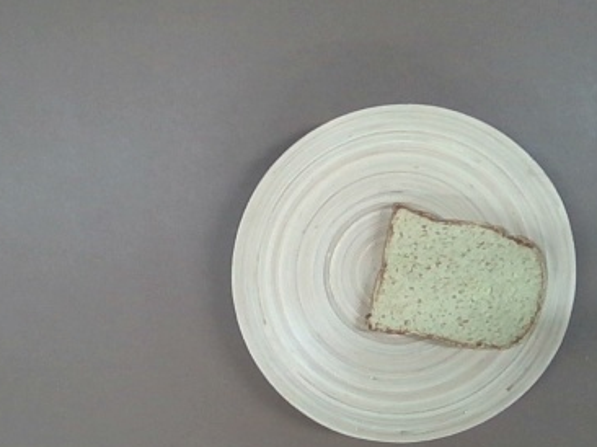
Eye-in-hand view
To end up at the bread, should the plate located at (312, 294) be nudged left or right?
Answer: right
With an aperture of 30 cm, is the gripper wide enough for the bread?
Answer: yep
